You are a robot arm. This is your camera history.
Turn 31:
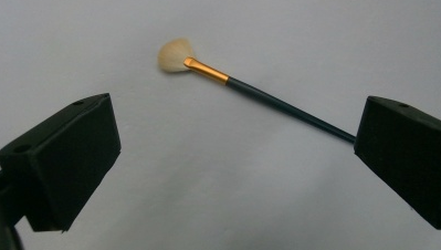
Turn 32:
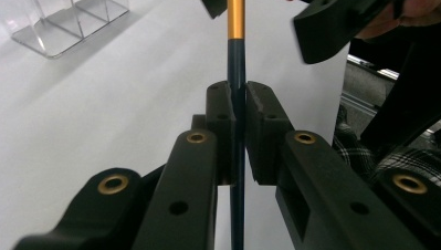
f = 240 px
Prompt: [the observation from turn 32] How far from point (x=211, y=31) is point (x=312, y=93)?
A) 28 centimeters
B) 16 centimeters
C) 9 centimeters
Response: B

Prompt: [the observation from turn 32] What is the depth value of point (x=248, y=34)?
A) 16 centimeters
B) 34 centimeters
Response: B

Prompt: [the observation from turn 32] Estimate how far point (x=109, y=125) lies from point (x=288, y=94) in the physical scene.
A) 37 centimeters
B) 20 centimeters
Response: B

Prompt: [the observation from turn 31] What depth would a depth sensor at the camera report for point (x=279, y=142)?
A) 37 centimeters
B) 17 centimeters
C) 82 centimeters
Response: B

